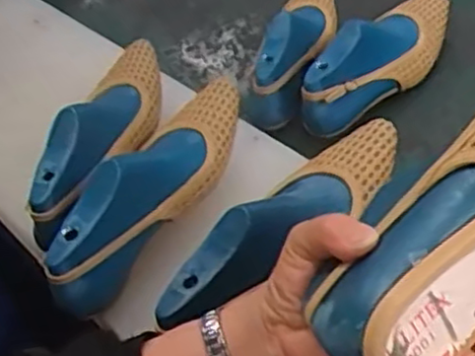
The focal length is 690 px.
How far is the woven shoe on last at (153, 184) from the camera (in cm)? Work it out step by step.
Edge pixels: (235, 85), (53, 296)
Real size ~ 23.5 cm
Apparent size = sqrt((235 - 53)**2 + (296 - 85)**2) = 279 px
Distance from the camera = focal length * real size / apparent size = 690 * 23.5 / 279 = 58.1 cm
